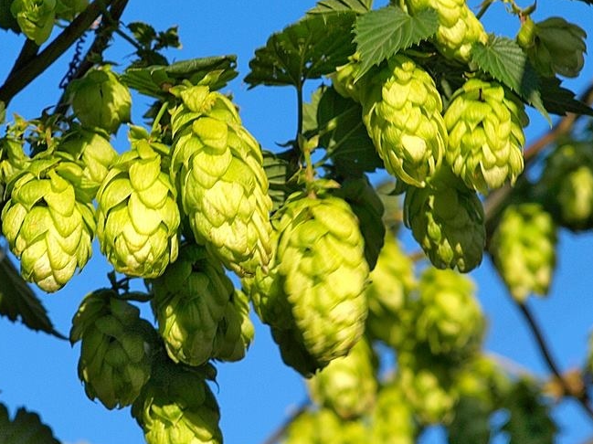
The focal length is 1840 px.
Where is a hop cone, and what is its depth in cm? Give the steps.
Position in the image: (221, 179)
Edge pixels: (194, 88), (248, 274)
Size in pixels = √((248 − 194)² + (274 − 88)²) = 194 px
True size ≈ 4.4 cm
Depth = focal length × true size / size in pixels = 1840 × 4.4 / 194 = 41.7 cm
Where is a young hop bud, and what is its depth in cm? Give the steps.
Position in the image: (112, 349)
Edge pixels: (102, 290), (121, 407)
Size in pixels = √((121 − 102)² + (407 − 290)²) = 119 px
True size ≈ 2.9 cm
Depth = focal length × true size / size in pixels = 1840 × 2.9 / 119 = 44.8 cm
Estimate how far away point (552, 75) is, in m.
0.480
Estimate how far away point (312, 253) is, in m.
0.457
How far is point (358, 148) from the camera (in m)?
0.488
